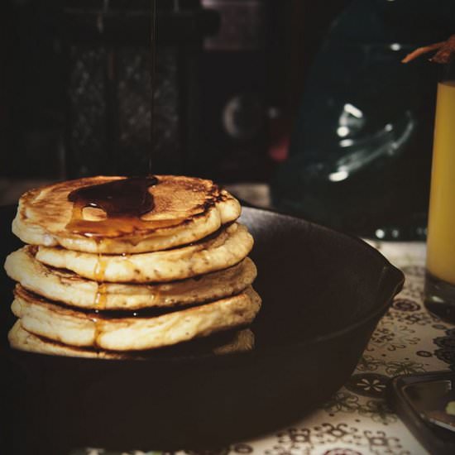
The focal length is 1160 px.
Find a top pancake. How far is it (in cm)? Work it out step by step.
Location: (131, 235)
Edge pixels: (12, 223), (239, 210)
Size in the image = √((239 − 12)² + (223 − 210)²) = 227 px
True size ≈ 11.2 cm
Depth = focal length × true size ÷ size in the image = 1160 × 11.2 ÷ 227 = 57.2 cm
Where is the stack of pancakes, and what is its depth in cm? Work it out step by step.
Location: (129, 270)
Edge pixels: (12, 277), (251, 260)
Size in the image = √((251 − 12)² + (277 − 260)²) = 240 px
True size ≈ 11.5 cm
Depth = focal length × true size ÷ size in the image = 1160 × 11.5 ÷ 240 = 55.6 cm
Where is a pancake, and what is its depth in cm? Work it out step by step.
Location: (124, 293)
Edge pixels: (7, 273), (251, 283)
Size in the image = √((251 − 7)² + (283 − 273)²) = 244 px
True size ≈ 11.7 cm
Depth = focal length × true size ÷ size in the image = 1160 × 11.7 ÷ 244 = 55.6 cm
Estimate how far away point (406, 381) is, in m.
0.562
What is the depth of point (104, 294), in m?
0.548
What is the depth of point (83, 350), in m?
0.552
